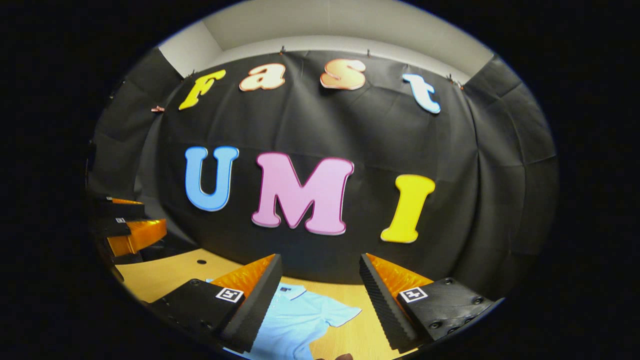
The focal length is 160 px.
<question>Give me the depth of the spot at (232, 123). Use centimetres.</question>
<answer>56.1</answer>
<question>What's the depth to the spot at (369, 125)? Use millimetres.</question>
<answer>539</answer>
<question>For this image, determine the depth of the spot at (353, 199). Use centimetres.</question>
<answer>55.0</answer>
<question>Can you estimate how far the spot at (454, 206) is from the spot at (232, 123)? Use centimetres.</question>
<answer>103.4</answer>
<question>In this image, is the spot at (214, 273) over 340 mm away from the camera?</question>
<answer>yep</answer>
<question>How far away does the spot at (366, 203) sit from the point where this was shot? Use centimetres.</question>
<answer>54.8</answer>
